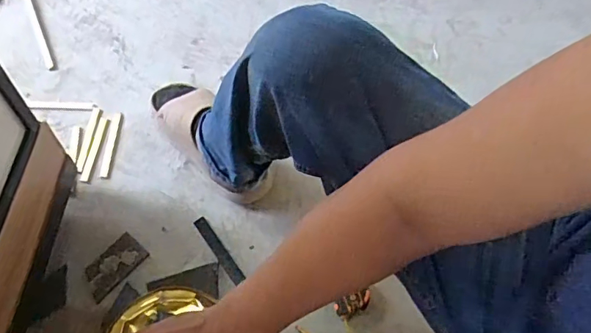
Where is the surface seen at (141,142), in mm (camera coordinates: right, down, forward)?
(-293, -46, 906)

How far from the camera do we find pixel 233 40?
1058 millimetres

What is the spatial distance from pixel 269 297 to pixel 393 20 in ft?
2.79

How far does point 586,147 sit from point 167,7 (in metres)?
0.97

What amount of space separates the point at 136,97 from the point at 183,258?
0.34 meters

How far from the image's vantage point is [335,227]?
393mm

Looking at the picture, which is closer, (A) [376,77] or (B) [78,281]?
(A) [376,77]

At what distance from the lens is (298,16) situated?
0.43 meters

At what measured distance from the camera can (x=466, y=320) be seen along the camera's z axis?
1.461 ft

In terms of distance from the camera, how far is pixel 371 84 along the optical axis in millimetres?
421

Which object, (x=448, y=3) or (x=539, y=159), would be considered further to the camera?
(x=448, y=3)

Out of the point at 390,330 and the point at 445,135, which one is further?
the point at 390,330

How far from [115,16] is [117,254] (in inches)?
20.89

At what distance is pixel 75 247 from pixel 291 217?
1.207ft

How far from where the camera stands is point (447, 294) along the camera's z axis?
0.45 m

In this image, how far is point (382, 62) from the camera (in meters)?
0.42

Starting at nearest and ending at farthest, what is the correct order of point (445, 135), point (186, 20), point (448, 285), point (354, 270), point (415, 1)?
point (445, 135)
point (354, 270)
point (448, 285)
point (186, 20)
point (415, 1)

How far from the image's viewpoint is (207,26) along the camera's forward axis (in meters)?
1.05

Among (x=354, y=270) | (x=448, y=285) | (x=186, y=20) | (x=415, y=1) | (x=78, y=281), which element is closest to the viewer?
(x=354, y=270)

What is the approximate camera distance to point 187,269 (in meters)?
0.81

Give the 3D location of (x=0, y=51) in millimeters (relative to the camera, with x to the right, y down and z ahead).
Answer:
(-590, -229, 931)

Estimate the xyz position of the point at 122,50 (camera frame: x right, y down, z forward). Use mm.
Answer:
(-362, -243, 994)

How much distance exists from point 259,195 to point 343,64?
0.47m
